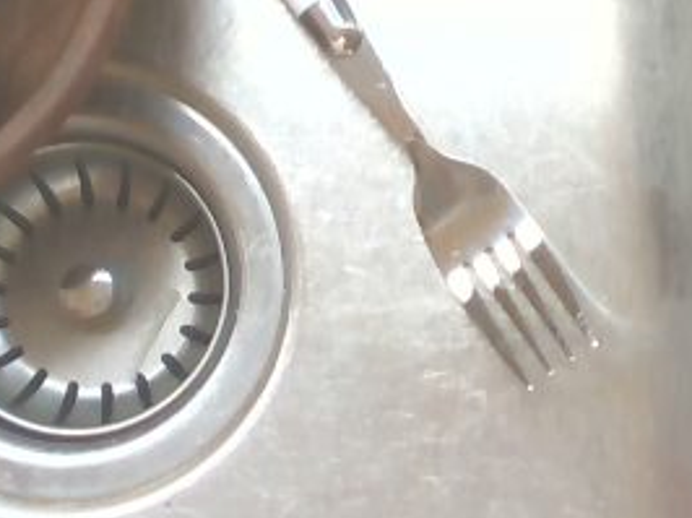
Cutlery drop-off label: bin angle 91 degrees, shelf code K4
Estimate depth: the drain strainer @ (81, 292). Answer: 0.432 metres.
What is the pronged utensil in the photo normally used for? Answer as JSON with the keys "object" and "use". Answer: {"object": "fork", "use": "picking up and eating food"}
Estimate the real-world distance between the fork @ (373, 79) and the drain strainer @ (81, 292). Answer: 0.098 metres.
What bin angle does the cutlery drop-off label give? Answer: 91 degrees
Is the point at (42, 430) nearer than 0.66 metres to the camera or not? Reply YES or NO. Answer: YES.
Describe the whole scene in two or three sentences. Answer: The photo looks down into a metal sink, with a round slotted drain on the left and a four-pronged fork on the right. Part of a brownish object with a curved rim shows in the top left corner. Bright light washes out some of the sink's surface.
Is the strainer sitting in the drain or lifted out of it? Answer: It is sitting in the drain.
